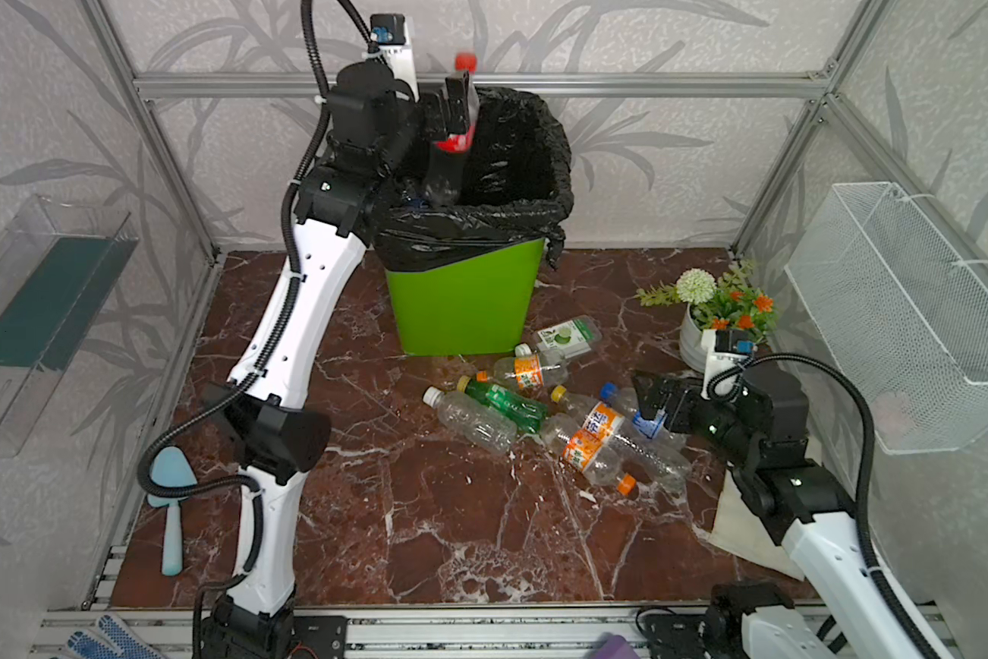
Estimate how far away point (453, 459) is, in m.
0.929
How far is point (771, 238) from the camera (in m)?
1.196
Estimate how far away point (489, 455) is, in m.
0.927
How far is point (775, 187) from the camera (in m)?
1.131
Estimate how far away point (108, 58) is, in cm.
90.5
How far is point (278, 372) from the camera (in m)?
0.520
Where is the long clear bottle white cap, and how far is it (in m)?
(461, 411), 0.919 m
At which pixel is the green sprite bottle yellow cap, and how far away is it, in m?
(527, 413), 0.915 m
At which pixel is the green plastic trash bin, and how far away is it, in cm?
(480, 313), 99.7 cm
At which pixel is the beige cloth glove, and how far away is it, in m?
(734, 521), 0.853 m
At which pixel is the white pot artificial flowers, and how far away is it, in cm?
(729, 303), 95.7 cm
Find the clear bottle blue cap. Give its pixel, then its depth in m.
(628, 431), 0.918 m
